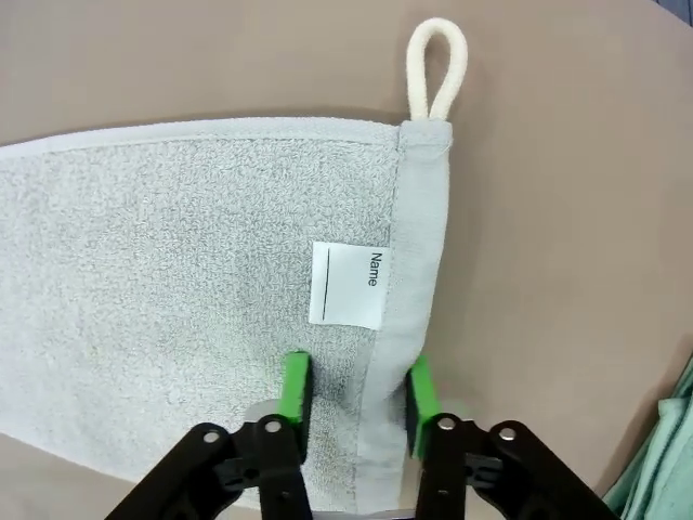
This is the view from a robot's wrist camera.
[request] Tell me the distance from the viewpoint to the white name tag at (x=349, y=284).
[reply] The camera is 14.3 cm from the white name tag at (x=349, y=284).
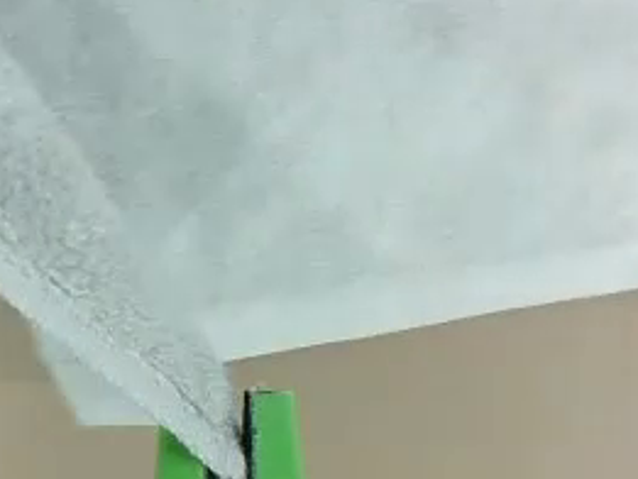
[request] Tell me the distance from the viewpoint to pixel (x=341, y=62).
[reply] The camera is 24.7 cm from pixel (x=341, y=62).
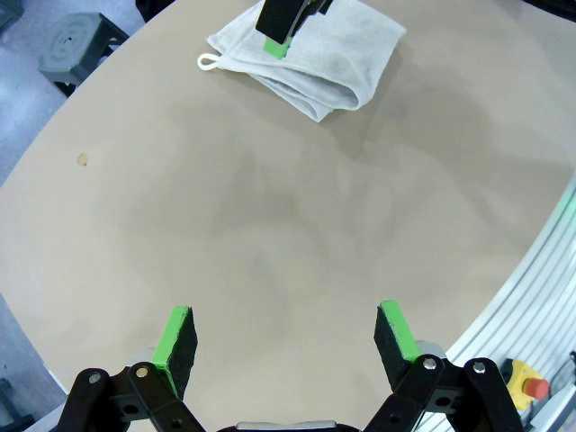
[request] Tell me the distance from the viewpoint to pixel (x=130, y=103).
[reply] The camera is 36.8 cm from pixel (x=130, y=103).
